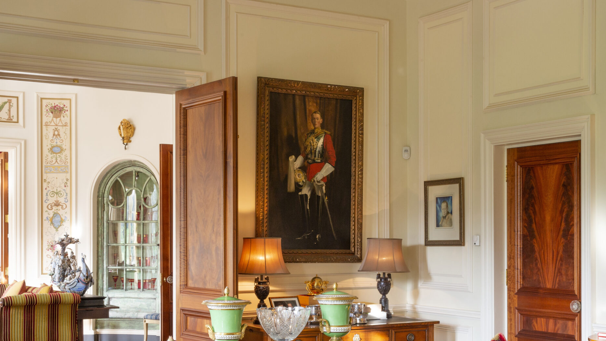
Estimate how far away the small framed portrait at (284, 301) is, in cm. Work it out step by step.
Endpoints: (269, 303), (299, 301)
Real size ≈ 23.2 cm
Size in the image = sqrt((299 - 269)^2 + (303 - 301)^2) = 30 px
Focal length ≈ 750 px
Distance from the camera = focal length * real size / size in the image = 750 * 23.2 / 30 = 580.0 cm
